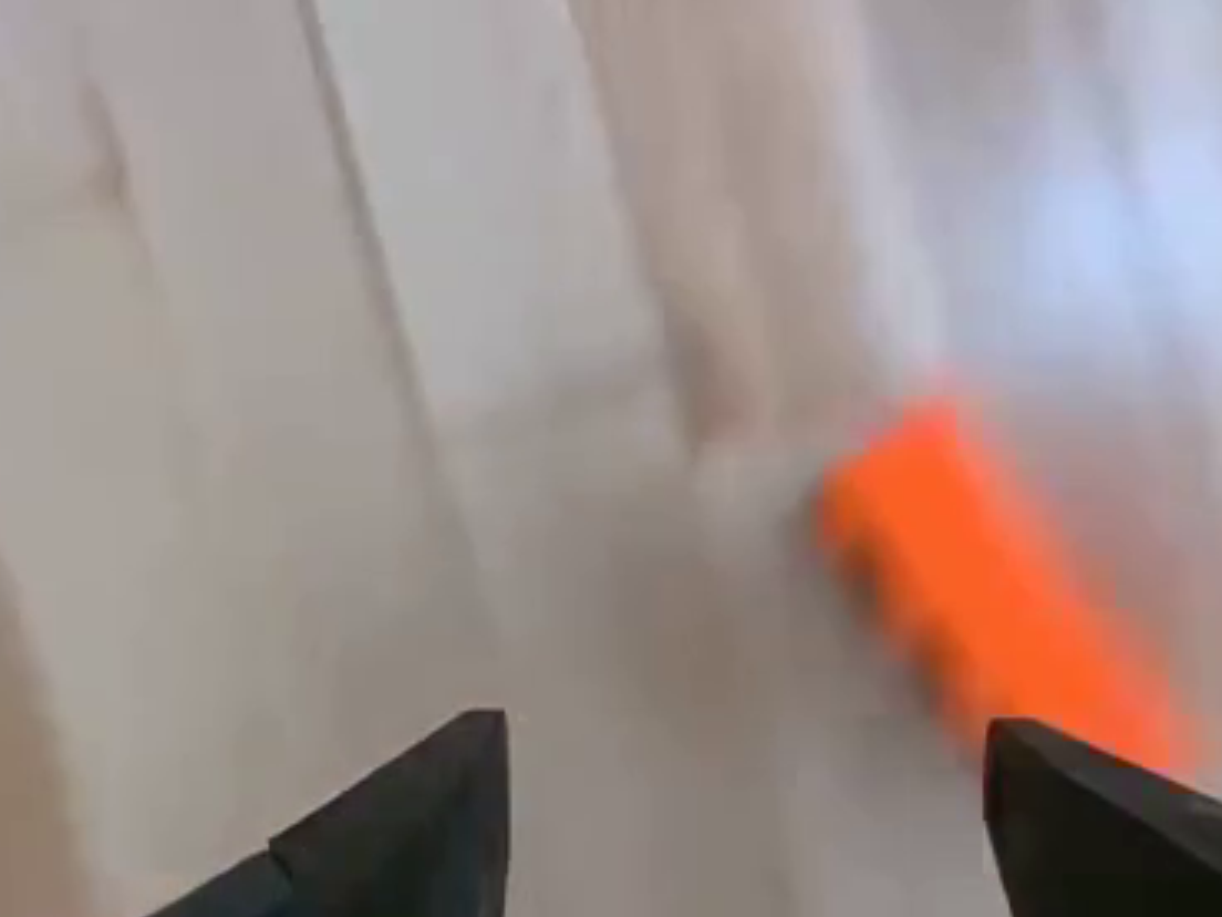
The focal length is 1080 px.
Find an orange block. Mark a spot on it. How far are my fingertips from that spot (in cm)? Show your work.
Where the fingertips would meet: pixel (755, 759), depth: about 10.9 cm
Orange block: pixel (1004, 603), depth: about 17.4 cm
Ahead = object depth - fingertip depth = 17.4 - 10.9 = 6.5 cm
Right of the fingertips: about 4.7 cm
Down from the fingertips: about -1.4 cm
Total distance = sqrt(ahead^2 + right^2 + down^2) = sqrt(6.5^2 + 4.7^2 + (-1.4)^2) = 8.1 cm
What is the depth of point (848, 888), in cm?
18.4
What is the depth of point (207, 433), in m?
0.197
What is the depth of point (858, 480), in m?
0.177
